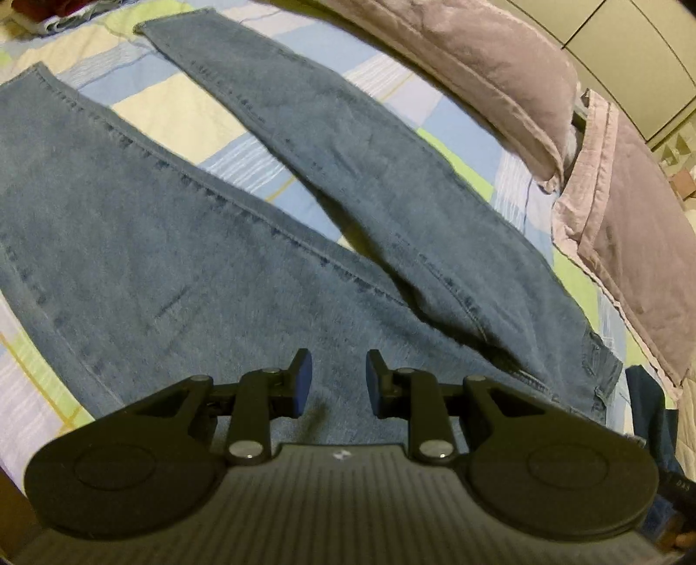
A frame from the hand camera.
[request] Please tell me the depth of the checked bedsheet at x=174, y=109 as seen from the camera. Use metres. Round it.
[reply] 0.27 m
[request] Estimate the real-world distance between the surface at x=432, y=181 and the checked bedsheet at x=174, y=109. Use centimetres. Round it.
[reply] 30 cm
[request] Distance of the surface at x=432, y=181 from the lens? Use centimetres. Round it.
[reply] 36 cm
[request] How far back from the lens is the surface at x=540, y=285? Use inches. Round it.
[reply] 14 in
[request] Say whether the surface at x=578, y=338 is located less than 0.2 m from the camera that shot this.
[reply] No
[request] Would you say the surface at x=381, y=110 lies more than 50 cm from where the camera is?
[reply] No
